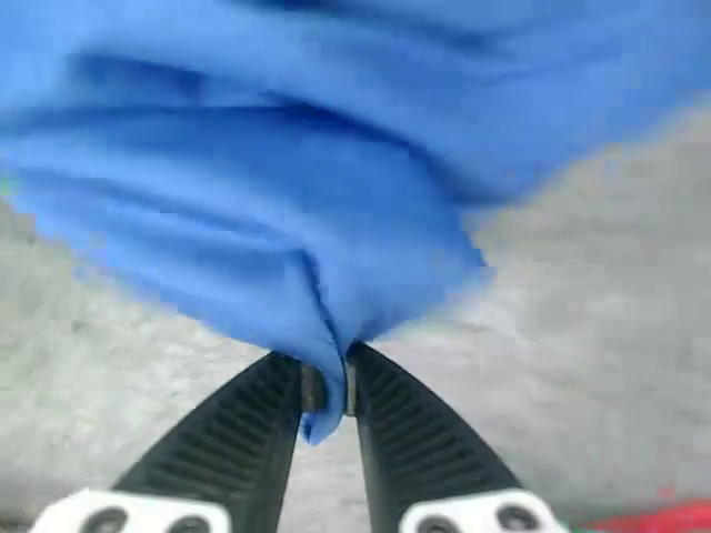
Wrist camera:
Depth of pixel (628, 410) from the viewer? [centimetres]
about 20.3 centimetres
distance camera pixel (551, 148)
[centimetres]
about 14.4 centimetres
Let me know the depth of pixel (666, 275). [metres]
about 0.170 metres
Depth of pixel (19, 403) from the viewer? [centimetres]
about 22.0 centimetres
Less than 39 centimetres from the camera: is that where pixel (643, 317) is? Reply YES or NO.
YES
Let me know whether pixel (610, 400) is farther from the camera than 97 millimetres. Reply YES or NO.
YES
